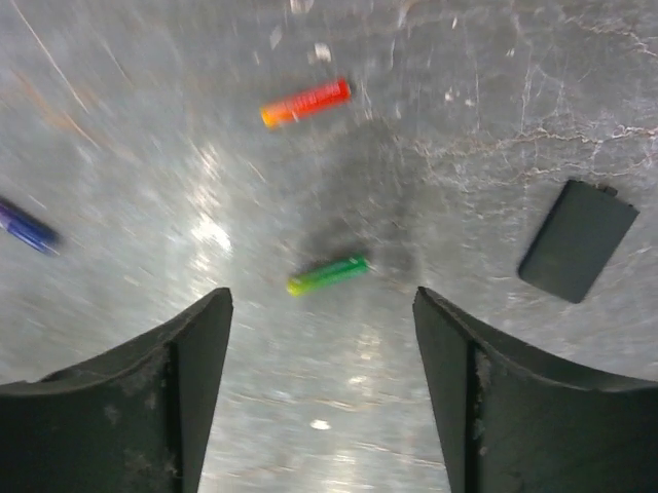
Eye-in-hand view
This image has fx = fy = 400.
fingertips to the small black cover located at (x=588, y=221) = 14.7cm
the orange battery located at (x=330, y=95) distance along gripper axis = 9.3cm
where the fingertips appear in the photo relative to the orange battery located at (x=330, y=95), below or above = below
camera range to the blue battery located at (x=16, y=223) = 20.6cm
